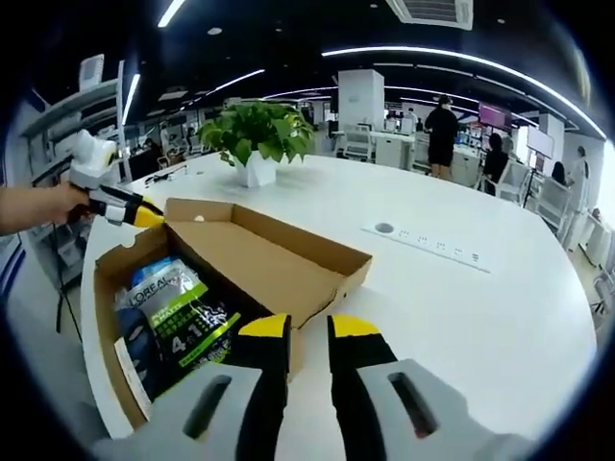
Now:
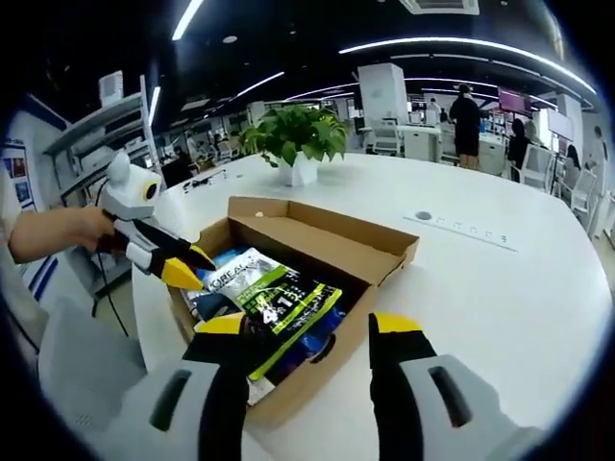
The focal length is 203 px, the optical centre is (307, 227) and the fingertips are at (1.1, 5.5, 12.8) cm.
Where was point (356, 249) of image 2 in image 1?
[300, 265]
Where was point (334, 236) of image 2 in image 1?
[278, 248]
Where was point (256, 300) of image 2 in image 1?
[168, 323]
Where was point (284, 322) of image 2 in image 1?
[192, 354]
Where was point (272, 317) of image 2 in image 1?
[180, 346]
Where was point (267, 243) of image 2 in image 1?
[193, 255]
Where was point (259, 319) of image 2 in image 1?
[167, 346]
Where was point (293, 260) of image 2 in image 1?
[217, 279]
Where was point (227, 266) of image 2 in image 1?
[152, 278]
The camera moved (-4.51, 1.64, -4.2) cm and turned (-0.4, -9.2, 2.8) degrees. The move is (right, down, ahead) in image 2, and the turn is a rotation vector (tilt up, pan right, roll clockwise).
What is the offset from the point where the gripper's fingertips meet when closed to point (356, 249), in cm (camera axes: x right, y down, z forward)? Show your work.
Same point in image 1: (300, 265)
Lens distortion: too large to triangulate
Depth: about 30.8 cm
Right of the camera: about 7.6 cm
Down from the camera: about 3.4 cm
Offset = (right, down, depth) - fingertips = (7.6, 3.4, 30.8) - (1.1, 5.5, 12.8) = (6.5, -2.1, 18.0) cm
Between the fingers? no
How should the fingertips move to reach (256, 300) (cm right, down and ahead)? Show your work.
Same point in image 1: (168, 323)
Lens distortion: too large to triangulate
Depth: about 19.9 cm
Right of the camera: about -5.5 cm
Down from the camera: about 7.7 cm
Offset = (right, down, depth) - fingertips = (-5.5, 7.7, 19.9) - (1.1, 5.5, 12.8) = (-6.6, 2.2, 7.1) cm
Between the fingers? no
